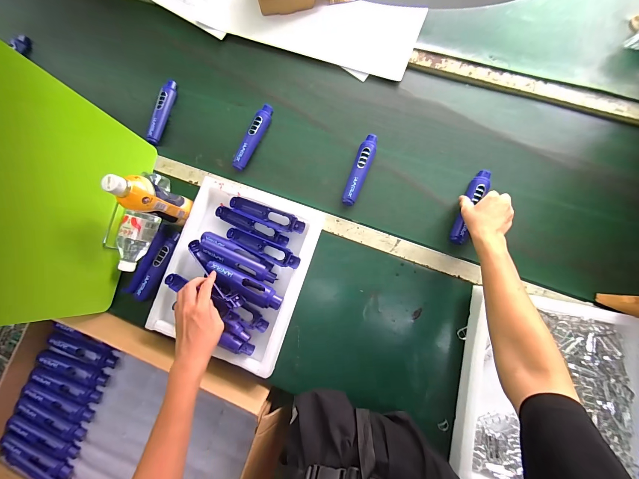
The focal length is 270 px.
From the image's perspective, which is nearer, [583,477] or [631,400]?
[583,477]

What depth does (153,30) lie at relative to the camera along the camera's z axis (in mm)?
743

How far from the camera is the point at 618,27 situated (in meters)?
0.629

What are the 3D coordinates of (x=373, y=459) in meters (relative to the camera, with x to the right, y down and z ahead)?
(0.078, 0.316, 0.389)

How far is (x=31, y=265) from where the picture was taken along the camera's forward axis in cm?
50.0

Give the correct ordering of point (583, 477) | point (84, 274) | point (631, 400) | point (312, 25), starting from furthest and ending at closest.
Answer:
point (312, 25), point (84, 274), point (631, 400), point (583, 477)

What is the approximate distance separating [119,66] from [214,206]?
20.85 inches

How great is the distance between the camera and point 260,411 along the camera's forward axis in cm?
53.9

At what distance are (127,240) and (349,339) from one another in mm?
536

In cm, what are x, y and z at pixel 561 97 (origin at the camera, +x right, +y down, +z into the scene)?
(54.3, -31.9, 60.8)

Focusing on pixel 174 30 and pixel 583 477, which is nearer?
pixel 583 477

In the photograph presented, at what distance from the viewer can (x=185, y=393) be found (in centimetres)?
38.9

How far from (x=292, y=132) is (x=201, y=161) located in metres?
0.236

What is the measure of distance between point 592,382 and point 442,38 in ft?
2.546

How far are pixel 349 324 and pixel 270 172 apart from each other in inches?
15.64

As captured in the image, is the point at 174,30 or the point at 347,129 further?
the point at 174,30

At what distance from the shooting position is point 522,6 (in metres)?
0.640

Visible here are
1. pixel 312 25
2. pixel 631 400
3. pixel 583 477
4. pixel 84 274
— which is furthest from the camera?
pixel 312 25

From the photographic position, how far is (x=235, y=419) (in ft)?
1.971

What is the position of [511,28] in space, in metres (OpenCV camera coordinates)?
(0.448, -0.493, 0.633)

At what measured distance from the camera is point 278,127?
2.176 feet

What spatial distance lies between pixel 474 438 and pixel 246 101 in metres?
0.870

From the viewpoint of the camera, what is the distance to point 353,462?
398mm
